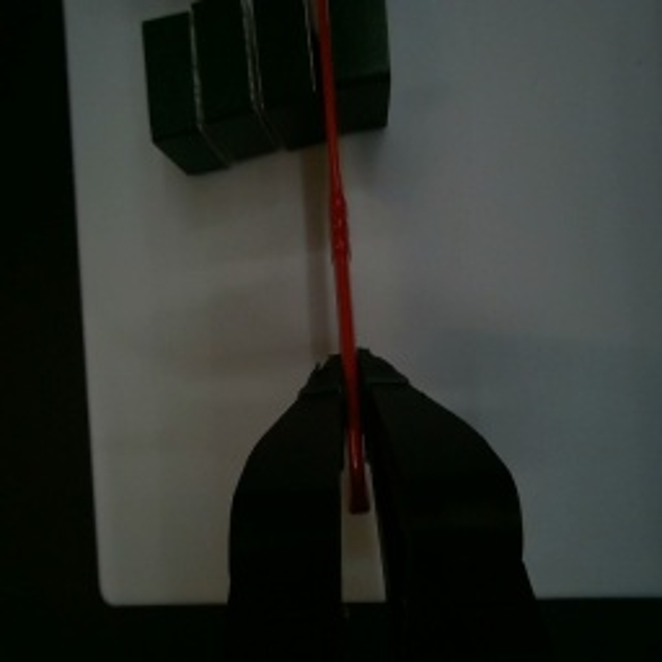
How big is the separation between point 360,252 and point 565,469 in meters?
0.110

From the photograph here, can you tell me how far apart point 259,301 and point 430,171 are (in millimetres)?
88

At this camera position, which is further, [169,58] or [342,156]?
[342,156]

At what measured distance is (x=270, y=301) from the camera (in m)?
0.188

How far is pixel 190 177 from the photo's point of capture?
0.640 feet

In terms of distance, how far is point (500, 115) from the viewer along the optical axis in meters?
0.171

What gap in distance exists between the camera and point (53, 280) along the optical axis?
0.685 feet

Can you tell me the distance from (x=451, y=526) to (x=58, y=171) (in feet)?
0.757

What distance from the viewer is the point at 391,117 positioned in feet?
0.587

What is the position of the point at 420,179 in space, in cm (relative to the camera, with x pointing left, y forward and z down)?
(-3.8, 17.7, -5.0)

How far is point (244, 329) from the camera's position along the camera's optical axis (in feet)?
0.624

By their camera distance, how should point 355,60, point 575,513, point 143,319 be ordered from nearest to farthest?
point 355,60 → point 575,513 → point 143,319

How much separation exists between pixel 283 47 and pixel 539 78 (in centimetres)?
10.7

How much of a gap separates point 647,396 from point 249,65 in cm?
18.3

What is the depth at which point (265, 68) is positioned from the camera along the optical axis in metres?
0.147

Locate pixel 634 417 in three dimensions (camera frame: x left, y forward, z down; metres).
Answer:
(-0.122, 0.162, 0.026)

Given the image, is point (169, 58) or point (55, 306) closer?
point (169, 58)

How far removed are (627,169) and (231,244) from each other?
17.1cm

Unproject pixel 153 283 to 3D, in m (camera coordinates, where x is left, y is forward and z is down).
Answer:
(0.089, 0.199, -0.018)

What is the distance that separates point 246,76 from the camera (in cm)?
14.7

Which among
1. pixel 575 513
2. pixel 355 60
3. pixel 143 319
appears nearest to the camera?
pixel 355 60

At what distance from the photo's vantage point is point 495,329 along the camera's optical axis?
172 mm

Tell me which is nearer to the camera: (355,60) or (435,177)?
(355,60)
